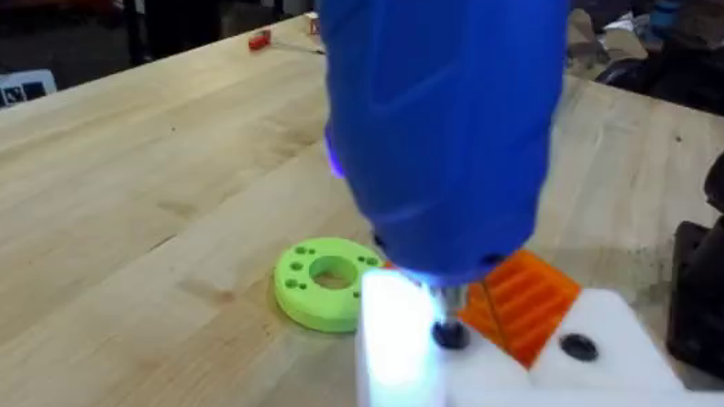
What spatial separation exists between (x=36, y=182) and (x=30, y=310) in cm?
16.8

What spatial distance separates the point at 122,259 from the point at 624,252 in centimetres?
45.2

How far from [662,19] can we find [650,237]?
1.048 metres

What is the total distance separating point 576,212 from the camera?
0.537 metres

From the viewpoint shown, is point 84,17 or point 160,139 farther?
point 84,17

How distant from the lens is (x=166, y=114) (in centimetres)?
59.1

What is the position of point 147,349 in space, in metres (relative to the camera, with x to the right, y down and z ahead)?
(-0.142, 0.097, 0.324)

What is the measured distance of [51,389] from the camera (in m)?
0.292

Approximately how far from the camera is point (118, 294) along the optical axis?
35.9 cm

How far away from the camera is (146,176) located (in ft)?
1.586

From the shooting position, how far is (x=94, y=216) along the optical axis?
0.426 m

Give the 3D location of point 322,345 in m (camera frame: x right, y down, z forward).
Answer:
(-0.028, 0.100, 0.348)

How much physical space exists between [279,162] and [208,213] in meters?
0.114

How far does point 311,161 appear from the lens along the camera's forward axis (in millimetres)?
548

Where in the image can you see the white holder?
(404, 358)

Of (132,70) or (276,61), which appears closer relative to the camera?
(132,70)

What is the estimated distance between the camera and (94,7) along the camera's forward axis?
3.246 metres

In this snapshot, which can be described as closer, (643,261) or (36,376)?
(36,376)
